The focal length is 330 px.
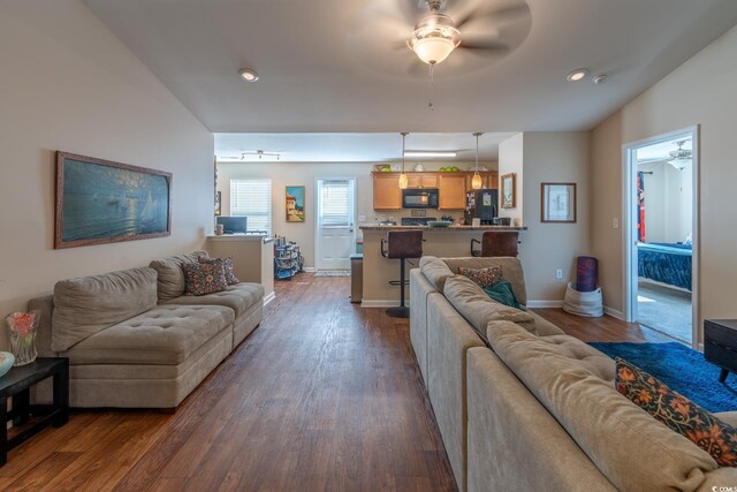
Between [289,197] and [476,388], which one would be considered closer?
[476,388]

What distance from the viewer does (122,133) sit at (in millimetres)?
2906

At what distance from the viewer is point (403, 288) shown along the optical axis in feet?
14.0

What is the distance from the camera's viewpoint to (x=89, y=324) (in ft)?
7.06

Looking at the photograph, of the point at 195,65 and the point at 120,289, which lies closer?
the point at 120,289

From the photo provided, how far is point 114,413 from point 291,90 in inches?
124

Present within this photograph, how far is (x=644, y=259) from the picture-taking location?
18.7ft

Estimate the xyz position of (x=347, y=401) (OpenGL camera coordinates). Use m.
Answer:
(-0.14, -1.04, -2.22)

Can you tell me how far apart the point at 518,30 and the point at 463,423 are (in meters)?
2.79

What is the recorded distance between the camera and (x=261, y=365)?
9.07 feet

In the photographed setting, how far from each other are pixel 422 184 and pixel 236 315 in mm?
4972

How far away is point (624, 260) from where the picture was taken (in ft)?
12.9

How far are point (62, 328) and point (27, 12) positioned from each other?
1981mm

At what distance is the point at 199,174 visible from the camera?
432 cm

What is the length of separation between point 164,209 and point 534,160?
15.0 feet

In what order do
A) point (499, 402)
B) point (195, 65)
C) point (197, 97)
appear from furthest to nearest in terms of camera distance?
point (197, 97)
point (195, 65)
point (499, 402)

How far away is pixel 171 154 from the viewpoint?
3635 mm

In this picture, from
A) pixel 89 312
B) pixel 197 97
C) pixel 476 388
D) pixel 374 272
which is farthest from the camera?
pixel 374 272

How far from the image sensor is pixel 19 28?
6.63 ft

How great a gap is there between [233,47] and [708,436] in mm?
3593

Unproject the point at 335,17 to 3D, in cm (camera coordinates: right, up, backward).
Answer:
(-26, 177, -258)

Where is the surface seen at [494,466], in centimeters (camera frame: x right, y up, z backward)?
(38, -67, -101)

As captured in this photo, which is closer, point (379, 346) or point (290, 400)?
point (290, 400)
